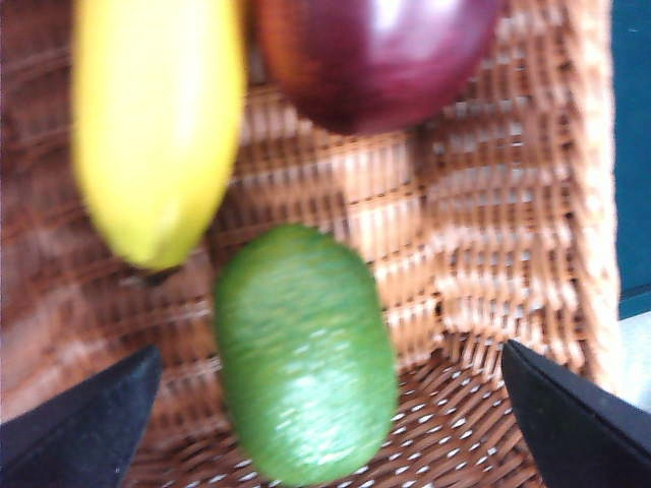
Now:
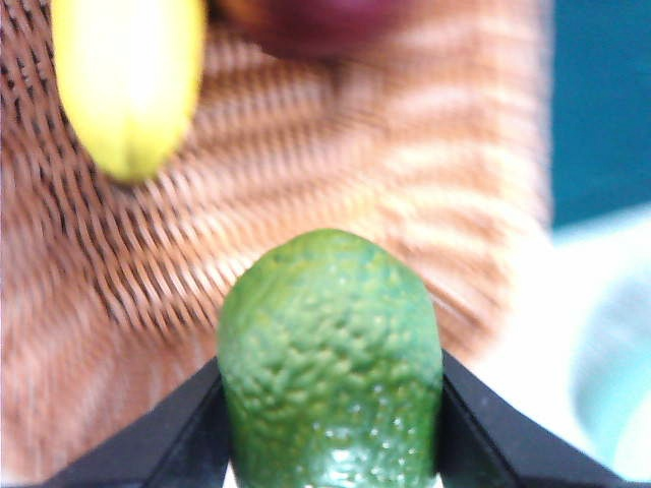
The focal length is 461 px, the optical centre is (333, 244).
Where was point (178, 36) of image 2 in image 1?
[219, 103]
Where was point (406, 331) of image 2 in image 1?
moved
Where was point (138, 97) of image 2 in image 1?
[171, 172]
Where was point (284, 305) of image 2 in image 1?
moved
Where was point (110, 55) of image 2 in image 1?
[140, 125]
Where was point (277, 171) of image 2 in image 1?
hidden
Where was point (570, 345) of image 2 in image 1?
hidden
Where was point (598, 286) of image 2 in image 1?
out of view
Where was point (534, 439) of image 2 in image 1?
on the gripper
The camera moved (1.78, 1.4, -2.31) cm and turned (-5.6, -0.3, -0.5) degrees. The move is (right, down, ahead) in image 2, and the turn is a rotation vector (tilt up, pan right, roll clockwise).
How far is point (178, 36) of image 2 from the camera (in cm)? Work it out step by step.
In image 1: (219, 103)
Lens distortion: small
Without the rotation = (219, 103) rotated by (5.6, 0.3, 0.5) degrees = (219, 51)
Parallax in x = 219 - 178 = 41 px
Pixels from centre = 219 - 333 = -114 px
Depth = (focal length * move right - pixels from centre * move ahead) / parallax = (461 * 1.78 - (-114) * (-2.31)) / 41 = (820.58 - 263.34) / 41 = 557.24 / 41 = 13.6 cm
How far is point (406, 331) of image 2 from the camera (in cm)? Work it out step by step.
In image 1: it moved, so can't triangulate
Depth by eye: about 8.4 cm
